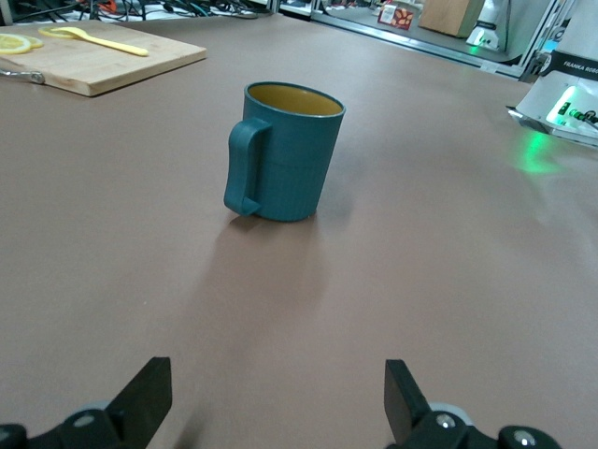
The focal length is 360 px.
Vertical direction from the gripper axis to the cup in wrist view: Up
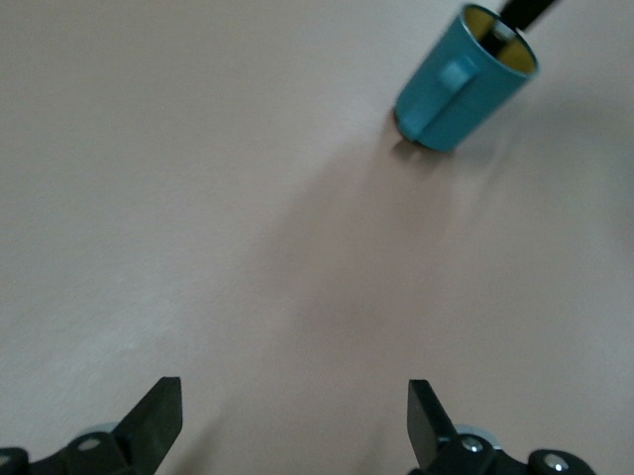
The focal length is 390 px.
Vertical direction from the gripper axis to the cup in wrist view: Up
